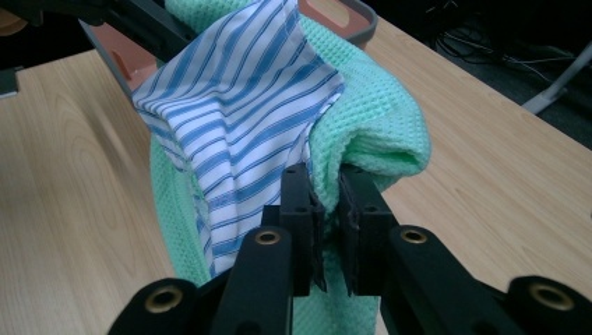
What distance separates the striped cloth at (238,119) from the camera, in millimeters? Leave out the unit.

124

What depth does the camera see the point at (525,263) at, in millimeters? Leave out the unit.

273

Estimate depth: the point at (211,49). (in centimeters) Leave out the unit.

11

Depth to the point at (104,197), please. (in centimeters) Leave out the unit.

28

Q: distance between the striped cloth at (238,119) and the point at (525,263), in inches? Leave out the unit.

12

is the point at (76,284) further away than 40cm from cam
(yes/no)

No.

